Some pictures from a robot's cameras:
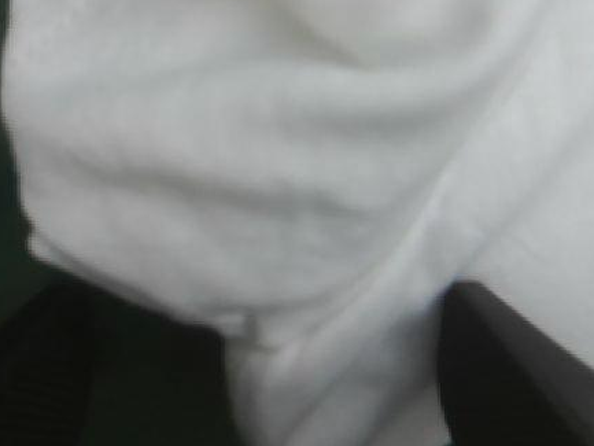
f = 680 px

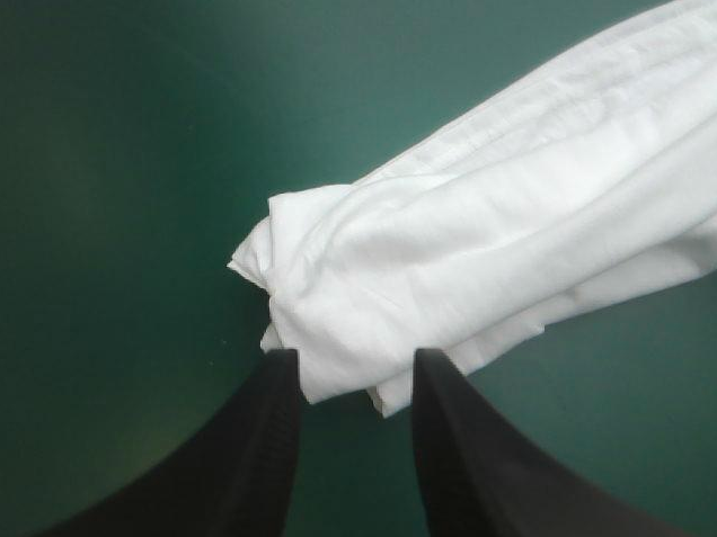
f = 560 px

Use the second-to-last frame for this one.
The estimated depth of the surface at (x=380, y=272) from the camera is 4.2 inches.
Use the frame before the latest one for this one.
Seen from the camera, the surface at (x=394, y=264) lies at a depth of 4.2 inches.
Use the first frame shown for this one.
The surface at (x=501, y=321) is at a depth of 4.1 inches.
